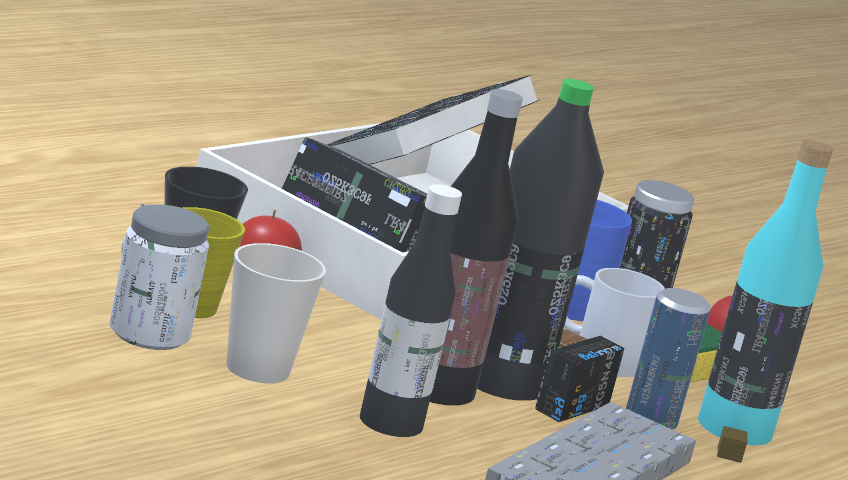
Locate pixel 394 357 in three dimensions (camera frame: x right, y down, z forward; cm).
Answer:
(-2.7, 10.6, 209.2)

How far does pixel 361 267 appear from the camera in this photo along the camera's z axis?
93.45 inches

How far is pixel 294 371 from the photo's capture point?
220.2cm

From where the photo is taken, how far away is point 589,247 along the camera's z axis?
245.1 centimetres

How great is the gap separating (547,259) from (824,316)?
57.9 centimetres

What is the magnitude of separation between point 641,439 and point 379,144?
20.08 inches

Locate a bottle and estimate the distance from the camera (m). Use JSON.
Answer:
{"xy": [414, 324], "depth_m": 2.078}

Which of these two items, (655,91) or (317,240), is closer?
(317,240)

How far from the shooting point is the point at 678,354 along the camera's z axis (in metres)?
2.22

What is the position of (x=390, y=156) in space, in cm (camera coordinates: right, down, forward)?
(-3.6, -9.0, 249.9)

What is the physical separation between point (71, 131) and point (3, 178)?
201mm

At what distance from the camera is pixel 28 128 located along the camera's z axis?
2670 millimetres

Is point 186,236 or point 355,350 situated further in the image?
point 355,350

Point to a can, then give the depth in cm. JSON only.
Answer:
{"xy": [668, 356], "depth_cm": 222.0}

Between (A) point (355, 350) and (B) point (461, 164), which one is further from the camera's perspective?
(B) point (461, 164)

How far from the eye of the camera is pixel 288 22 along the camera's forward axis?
3.32 metres

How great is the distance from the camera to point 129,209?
8.206 feet

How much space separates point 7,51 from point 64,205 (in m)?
0.51

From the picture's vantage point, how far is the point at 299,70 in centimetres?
311.2
